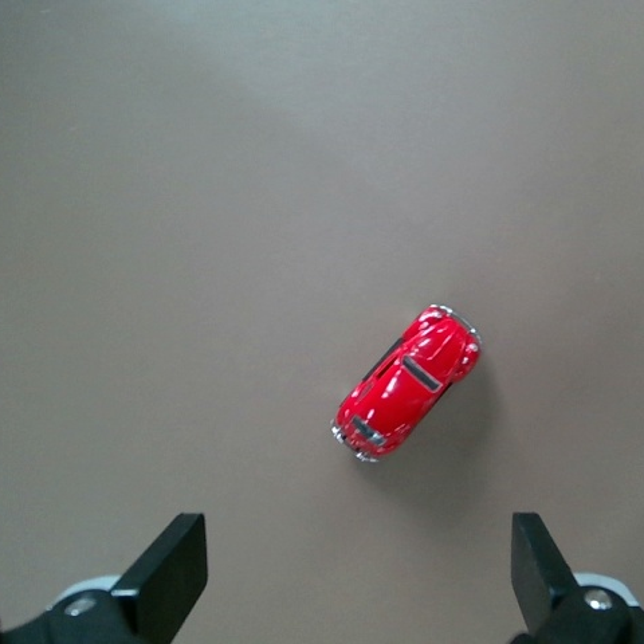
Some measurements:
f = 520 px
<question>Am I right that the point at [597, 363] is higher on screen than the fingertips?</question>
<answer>yes</answer>
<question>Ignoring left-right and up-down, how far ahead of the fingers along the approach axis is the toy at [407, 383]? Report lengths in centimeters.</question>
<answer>12.6</answer>
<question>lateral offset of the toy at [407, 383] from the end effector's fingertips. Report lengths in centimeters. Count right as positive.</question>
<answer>1.8</answer>
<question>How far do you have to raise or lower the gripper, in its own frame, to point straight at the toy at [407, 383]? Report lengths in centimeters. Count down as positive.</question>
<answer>-2.1</answer>
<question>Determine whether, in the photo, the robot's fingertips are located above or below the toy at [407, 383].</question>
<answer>below</answer>
